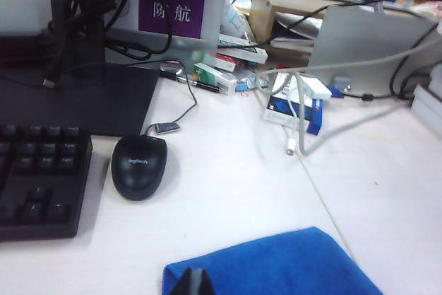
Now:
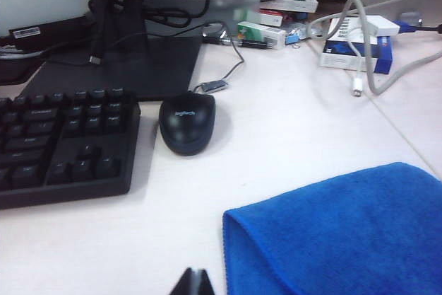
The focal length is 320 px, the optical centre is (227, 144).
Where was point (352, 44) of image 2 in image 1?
[291, 103]
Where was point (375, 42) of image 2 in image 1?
[310, 104]
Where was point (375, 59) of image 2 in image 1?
[308, 122]
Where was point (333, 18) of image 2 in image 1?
[279, 73]
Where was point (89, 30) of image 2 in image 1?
[45, 48]
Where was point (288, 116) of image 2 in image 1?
[231, 168]
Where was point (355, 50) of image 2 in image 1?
[293, 110]
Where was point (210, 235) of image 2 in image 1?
[150, 286]
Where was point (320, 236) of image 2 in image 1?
[245, 294]
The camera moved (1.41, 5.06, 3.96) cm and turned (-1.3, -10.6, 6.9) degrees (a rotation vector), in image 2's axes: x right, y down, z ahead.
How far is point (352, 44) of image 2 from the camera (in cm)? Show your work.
Same point in image 1: (291, 103)
Lens distortion: small
Corrected for the turn = (291, 103) rotated by (1.3, 10.6, -6.9) degrees = (350, 82)
Disparity in y = 82 − 44 = 38 px
Pixels from centre = 82 − 144 = -62 px
Depth = (focal length × move down − pixels from centre × move ahead) ÷ disparity = (320 × 5.06 − (-62) × 3.96) ÷ 38 = (1619.2 − (-245.52)) ÷ 38 = 1864.72 ÷ 38 = 49.1 cm
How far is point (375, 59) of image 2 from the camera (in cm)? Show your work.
Same point in image 1: (308, 122)
Lens distortion: small
Corrected for the turn = (308, 122) rotated by (1.3, 10.6, -6.9) degrees = (371, 99)
Disparity in y = 99 − 59 = 40 px
Pixels from centre = 99 − 144 = -45 px
Depth = (focal length × move down − pixels from centre × move ahead) ÷ disparity = (320 × 5.06 − (-45) × 3.96) ÷ 40 = (1619.2 − (-178.2)) ÷ 40 = 1797.4 ÷ 40 = 44.9 cm
